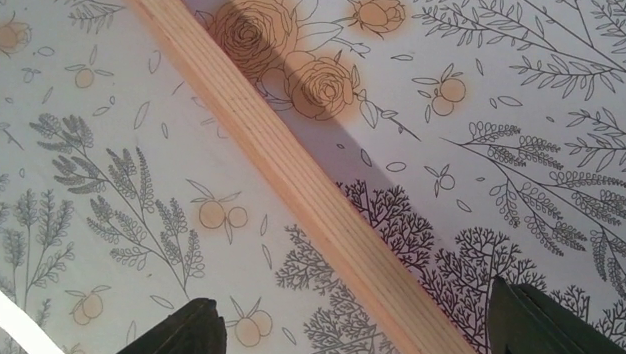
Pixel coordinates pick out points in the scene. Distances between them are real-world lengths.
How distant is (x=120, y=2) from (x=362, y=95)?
122 mm

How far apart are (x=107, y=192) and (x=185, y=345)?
0.13 meters

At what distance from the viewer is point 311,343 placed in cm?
16.0

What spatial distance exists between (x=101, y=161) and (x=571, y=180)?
0.622ft

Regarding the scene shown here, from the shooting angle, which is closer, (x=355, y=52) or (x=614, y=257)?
(x=614, y=257)

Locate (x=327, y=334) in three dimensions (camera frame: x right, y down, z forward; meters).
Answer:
(0.006, 0.058, 0.159)

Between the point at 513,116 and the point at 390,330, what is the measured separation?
91mm

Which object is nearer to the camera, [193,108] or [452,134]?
[452,134]

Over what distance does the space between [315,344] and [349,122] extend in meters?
0.09

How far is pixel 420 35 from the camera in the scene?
6.73 inches

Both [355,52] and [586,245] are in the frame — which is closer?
[586,245]

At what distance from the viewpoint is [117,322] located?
17.7 cm

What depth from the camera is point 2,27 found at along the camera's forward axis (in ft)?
0.70

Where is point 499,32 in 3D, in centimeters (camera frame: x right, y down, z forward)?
(7.5, -5.8, 16.4)

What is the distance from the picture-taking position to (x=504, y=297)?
0.271ft

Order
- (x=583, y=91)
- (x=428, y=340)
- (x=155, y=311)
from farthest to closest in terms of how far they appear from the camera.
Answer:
(x=155, y=311), (x=583, y=91), (x=428, y=340)

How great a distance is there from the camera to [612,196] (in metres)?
0.15

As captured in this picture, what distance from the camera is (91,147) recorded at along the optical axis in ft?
0.63

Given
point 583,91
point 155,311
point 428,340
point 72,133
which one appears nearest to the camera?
point 428,340

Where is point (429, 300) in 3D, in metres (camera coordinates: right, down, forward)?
(0.037, 0.039, 0.135)

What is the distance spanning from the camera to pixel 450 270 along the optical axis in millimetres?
154

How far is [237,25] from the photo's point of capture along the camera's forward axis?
18.9 centimetres

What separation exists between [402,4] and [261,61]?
2.51 inches
